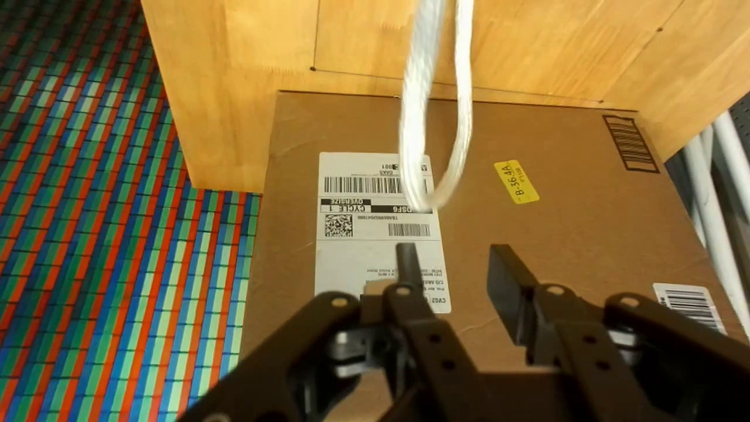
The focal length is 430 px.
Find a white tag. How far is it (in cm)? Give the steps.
Pixel: (368, 221)
Endpoints: (317, 230), (440, 234)
Size in the image = √((440 − 317)² + (234 − 230)²) = 123 px
True size ≈ 10.2 cm
Depth = focal length × true size / size in the image = 430 × 10.2 / 123 = 35.7 cm
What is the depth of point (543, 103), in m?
0.466
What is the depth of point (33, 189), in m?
0.807
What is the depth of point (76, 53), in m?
0.987
